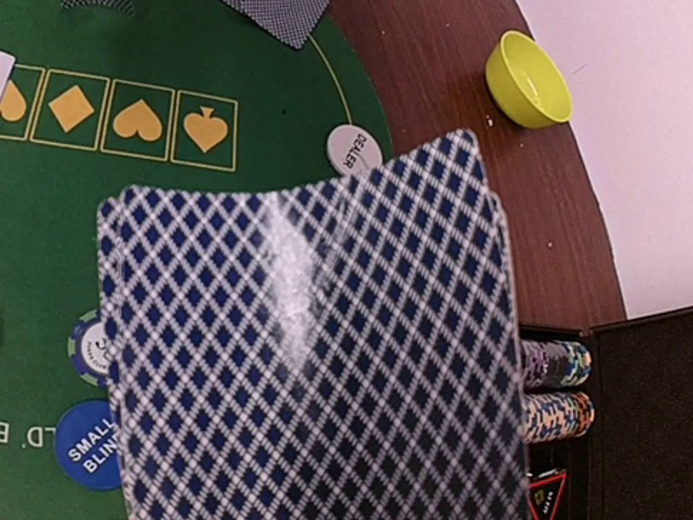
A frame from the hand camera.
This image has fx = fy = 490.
viewer distance to the surface at column 597, row 185:
21.8 inches.
line length the surface at column 389, row 62 to the surface at column 645, row 12:
14.3 inches.
farther item, the surface at column 102, row 487 vs the surface at column 663, row 206:
The surface at column 663, row 206.
